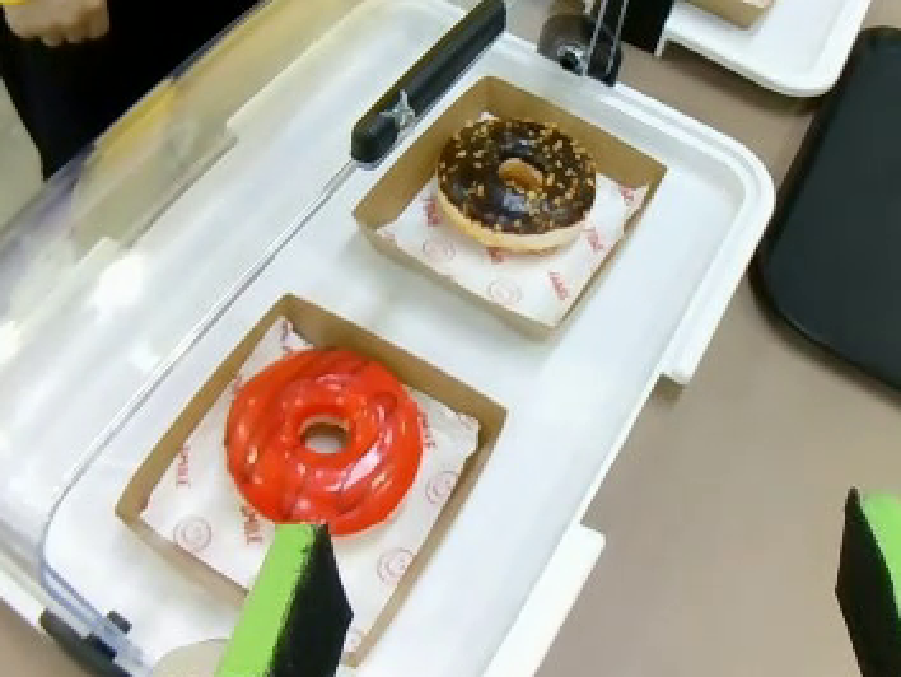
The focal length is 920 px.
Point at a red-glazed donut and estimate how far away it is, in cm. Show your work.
Pixel: (352, 487)
Opposite edges: (230, 417), (418, 462)
Size in the image = √((418 − 230)² + (462 − 417)²) = 193 px
Actual size ≈ 8.9 cm
Depth = focal length × actual size / size in the image = 920 × 8.9 / 193 = 42.4 cm
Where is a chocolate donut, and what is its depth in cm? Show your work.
Pixel: (515, 181)
Opposite edges: (439, 184), (594, 184)
Size in the image = 594 − 439 = 155 px
Actual size ≈ 9.0 cm
Depth = focal length × actual size / size in the image = 920 × 9.0 / 155 = 53.4 cm
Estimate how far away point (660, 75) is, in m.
0.643
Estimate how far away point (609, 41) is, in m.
0.553
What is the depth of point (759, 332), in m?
0.524
